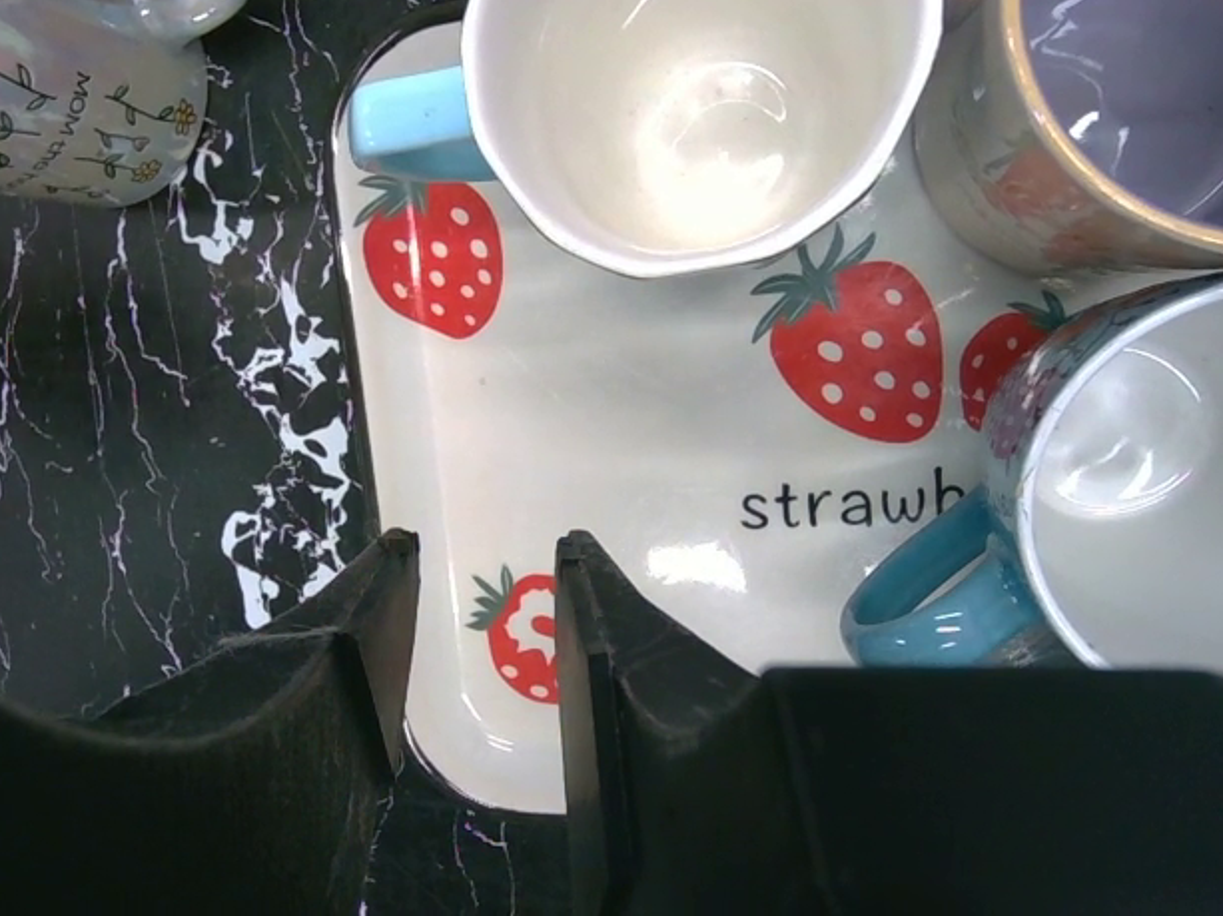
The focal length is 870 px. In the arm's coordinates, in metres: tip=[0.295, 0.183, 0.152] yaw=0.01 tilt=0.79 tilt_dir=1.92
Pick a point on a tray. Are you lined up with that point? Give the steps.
Tray: pixel (585, 402)
Spot straight below the gripper: (631, 445)
Offset right in the picture ≈ -0.016 m
Offset up in the picture ≈ 0.013 m
Picture right, in the arm's axes = (cos(yaw), sin(yaw)) = (cos(0.01), sin(0.01)) = (1.000, 0.010)
Picture up, in the arm's axes = (-sin(yaw), cos(yaw)) = (-0.010, 1.000)
Move = offset right × picture right + offset up × picture up = -0.016 × (1.000, 0.010) + 0.013 × (-0.010, 1.000) = (-0.016, 0.013) m
New position = tip + move = (0.295, 0.183) + (-0.016, 0.013) = (0.279, 0.196) m
Distance to move = √((-0.016)² + 0.013²) = 0.021 m
Lined up (within 0.02 m)? 0.021 ≥ 0.02, so no
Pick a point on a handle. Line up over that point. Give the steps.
Handle: pixel (409, 118)
Spot straight below the gripper: (631, 445)
Offset right in the picture ≈ -0.026 m
Offset up in the picture ≈ 0.079 m
Picture right, in the arm's axes = (cos(yaw), sin(yaw)) = (cos(0.01), sin(0.01)) = (1.000, 0.010)
Picture up, in the arm's axes = (-sin(yaw), cos(yaw)) = (-0.010, 1.000)
Move = offset right × picture right + offset up × picture up = -0.026 × (1.000, 0.010) + 0.079 × (-0.010, 1.000) = (-0.027, 0.079) m
New position = tip + move = (0.295, 0.183) + (-0.027, 0.079) = (0.268, 0.262) m
Distance to move = √((-0.027)² + 0.079²) = 0.083 m
Lined up to begin with (within 0.02 m)? 0.083 ≥ 0.02, so no
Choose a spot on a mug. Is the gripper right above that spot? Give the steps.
Mug: pixel (675, 96)
Spot straight below the gripper: (631, 445)
Offset right in the picture ≈ 0.014 m
Offset up in the picture ≈ 0.103 m
Picture right, in the arm's axes = (cos(yaw), sin(yaw)) = (cos(0.01), sin(0.01)) = (1.000, 0.010)
Picture up, in the arm's axes = (-sin(yaw), cos(yaw)) = (-0.010, 1.000)
Move = offset right × picture right + offset up × picture up = 0.014 × (1.000, 0.010) + 0.103 × (-0.010, 1.000) = (0.013, 0.103) m
New position = tip + move = (0.295, 0.183) + (0.013, 0.103) = (0.308, 0.286) m
Distance to move = √(0.013² + 0.103²) = 0.104 m
Lined up (within 0.02 m)? 0.104 ≥ 0.02, so no
